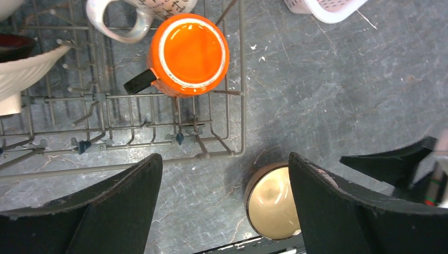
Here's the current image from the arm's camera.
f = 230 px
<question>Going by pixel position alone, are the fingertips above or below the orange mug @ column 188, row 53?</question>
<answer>Below</answer>
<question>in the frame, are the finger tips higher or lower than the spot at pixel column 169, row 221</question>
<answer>Higher</answer>
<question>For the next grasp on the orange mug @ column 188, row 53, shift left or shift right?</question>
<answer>Left</answer>
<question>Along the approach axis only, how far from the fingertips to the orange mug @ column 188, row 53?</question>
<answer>Approx. 12.8cm</answer>
